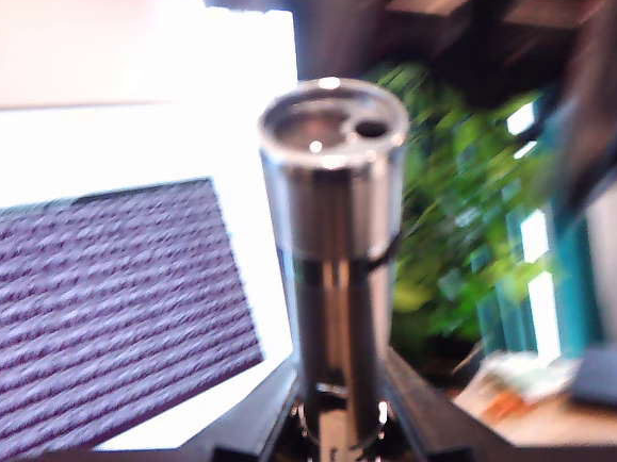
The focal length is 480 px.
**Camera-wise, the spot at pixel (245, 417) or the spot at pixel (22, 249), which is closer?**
spot at pixel (245, 417)

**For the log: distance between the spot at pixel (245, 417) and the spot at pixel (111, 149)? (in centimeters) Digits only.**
36.9

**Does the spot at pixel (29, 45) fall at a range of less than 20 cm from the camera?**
Nope.

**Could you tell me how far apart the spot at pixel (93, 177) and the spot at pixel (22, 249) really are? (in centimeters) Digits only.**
7.6

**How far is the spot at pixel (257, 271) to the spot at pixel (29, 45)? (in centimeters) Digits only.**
26.4

